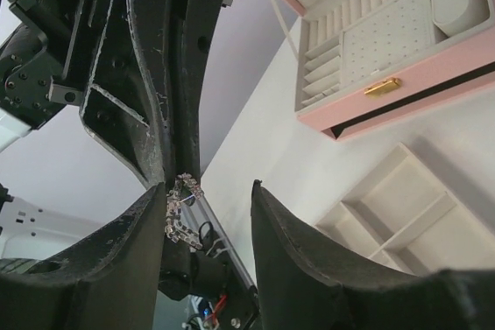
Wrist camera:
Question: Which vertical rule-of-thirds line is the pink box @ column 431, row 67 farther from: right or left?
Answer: left

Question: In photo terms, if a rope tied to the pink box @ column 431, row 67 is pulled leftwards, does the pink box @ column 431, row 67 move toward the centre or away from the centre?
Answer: toward the centre

